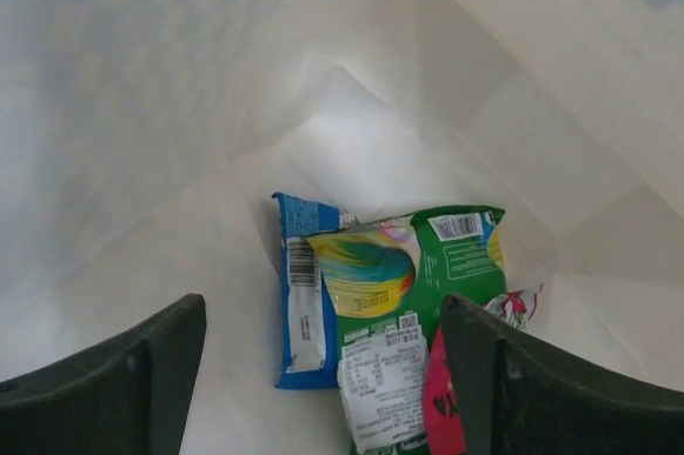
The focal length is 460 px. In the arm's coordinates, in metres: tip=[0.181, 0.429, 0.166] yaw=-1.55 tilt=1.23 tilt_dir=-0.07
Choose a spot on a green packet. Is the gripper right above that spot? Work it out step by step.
Green packet: pixel (391, 269)
Going straight down, the gripper lands at: (263, 356)
Offset right in the image ≈ 0.069 m
Offset up in the image ≈ 0.049 m
Image right, in the arm's axes = (cos(yaw), sin(yaw)) = (cos(-1.55), sin(-1.55)) = (0.021, -1.000)
Image up, in the arm's axes = (-sin(yaw), cos(yaw)) = (1.000, 0.021)
Move = offset right × image right + offset up × image up = 0.069 × (0.021, -1.000) + 0.049 × (1.000, 0.021) = (0.050, -0.068) m
New position = tip + move = (0.181, 0.429) + (0.050, -0.068) = (0.231, 0.361) m
Distance to move = √(0.050² + (-0.068)²) = 0.084 m
Lined up (within 0.02 m)? 0.084 ≥ 0.02, so no
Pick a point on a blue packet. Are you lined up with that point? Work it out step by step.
Blue packet: pixel (310, 320)
Going straight down, the gripper lands at: (263, 356)
Offset right in the image ≈ 0.022 m
Offset up in the image ≈ 0.019 m
Image right, in the arm's axes = (cos(yaw), sin(yaw)) = (cos(-1.55), sin(-1.55)) = (0.021, -1.000)
Image up, in the arm's axes = (-sin(yaw), cos(yaw)) = (1.000, 0.021)
Move = offset right × image right + offset up × image up = 0.022 × (0.021, -1.000) + 0.019 × (1.000, 0.021) = (0.019, -0.022) m
New position = tip + move = (0.181, 0.429) + (0.019, -0.022) = (0.200, 0.407) m
Distance to move = √(0.019² + (-0.022)²) = 0.029 m
Lined up (within 0.02 m)? 0.029 ≥ 0.02, so no
